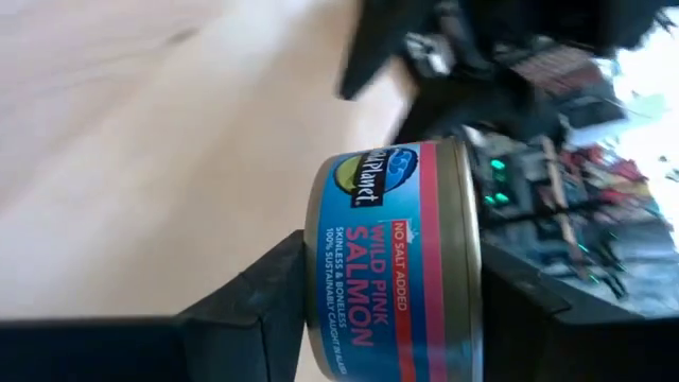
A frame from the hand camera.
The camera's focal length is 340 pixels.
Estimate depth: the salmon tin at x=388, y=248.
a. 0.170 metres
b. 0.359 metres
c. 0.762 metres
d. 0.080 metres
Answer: d
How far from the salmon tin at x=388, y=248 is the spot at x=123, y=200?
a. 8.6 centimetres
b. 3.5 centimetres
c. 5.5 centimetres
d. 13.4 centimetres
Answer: d
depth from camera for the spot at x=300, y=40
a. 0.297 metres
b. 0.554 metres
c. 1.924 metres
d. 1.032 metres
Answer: a
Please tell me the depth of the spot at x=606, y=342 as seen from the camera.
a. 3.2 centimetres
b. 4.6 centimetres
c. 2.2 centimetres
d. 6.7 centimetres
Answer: b
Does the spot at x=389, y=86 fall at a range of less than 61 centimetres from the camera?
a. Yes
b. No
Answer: a
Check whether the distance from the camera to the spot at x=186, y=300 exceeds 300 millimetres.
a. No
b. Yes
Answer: a
